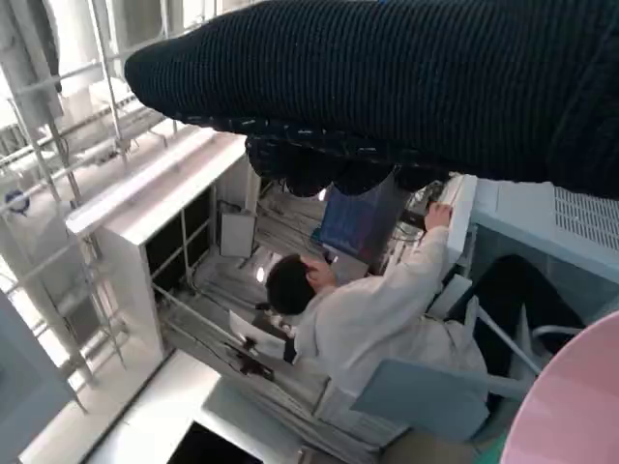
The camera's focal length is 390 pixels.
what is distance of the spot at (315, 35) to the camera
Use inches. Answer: about 3 inches
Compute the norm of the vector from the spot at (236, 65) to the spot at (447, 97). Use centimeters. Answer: about 4 centimeters
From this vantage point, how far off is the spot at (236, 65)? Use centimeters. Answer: about 8 centimeters
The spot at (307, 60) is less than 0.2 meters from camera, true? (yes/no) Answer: yes
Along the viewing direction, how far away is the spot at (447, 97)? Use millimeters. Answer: about 71 millimeters
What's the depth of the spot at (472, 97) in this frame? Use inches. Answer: about 3 inches
